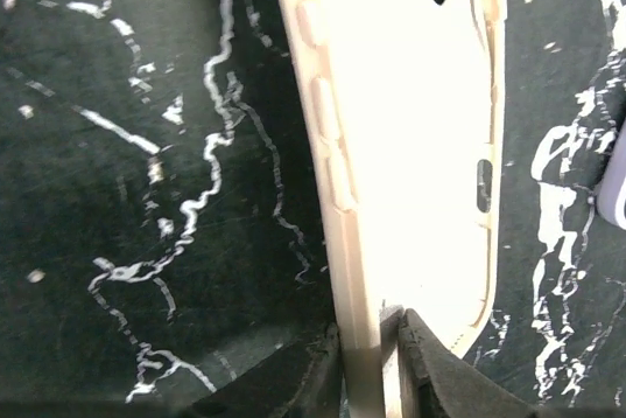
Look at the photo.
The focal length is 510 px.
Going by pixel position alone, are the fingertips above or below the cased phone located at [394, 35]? below
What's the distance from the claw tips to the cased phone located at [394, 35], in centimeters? approximately 7.7 cm
